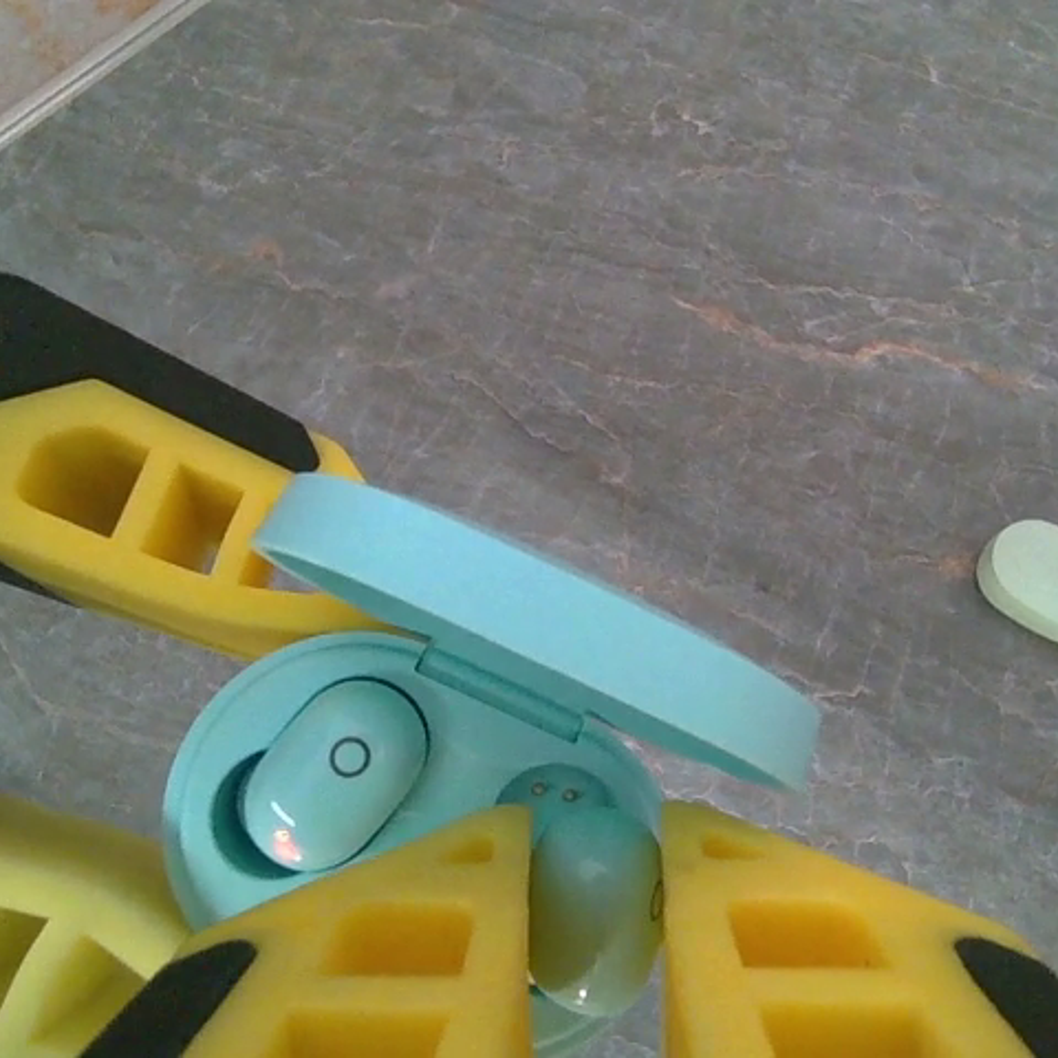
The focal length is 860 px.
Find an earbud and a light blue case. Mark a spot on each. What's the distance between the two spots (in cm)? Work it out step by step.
Earbud: pixel (333, 776), depth ≈ 9.0 cm
Light blue case: pixel (530, 660), depth ≈ 6.9 cm
Offset in the image plane ≈ 2.7 cm
Depth offset = 9.0 - 6.9 = 2.1 cm
Total distance = sqrt(offset in the image plane^2 + depth offset^2) = sqrt(2.7^2 + 2.1^2) = 3.4 cm
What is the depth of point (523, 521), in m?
0.39
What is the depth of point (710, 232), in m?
0.45
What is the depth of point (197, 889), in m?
0.09
